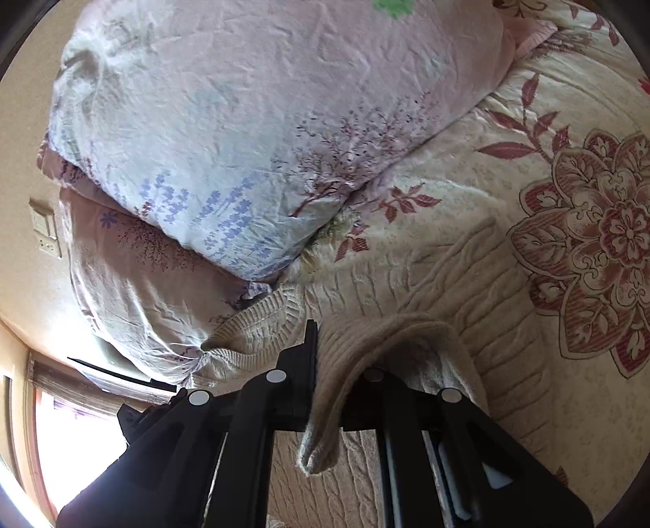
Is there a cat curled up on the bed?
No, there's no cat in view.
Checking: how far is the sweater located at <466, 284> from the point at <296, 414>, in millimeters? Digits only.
86
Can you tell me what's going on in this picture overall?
A black gripper is holding part of a beige cable-knit garment that lies on a bed. The bed has a pale floral cover and pillows in pastel printed cases. A wall with a switch plate and a bright opening are visible on the left.
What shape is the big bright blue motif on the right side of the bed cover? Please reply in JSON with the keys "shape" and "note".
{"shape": "a flower with layered petals", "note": "The motif is not bright blue; it is dark red and pinkish beige."}
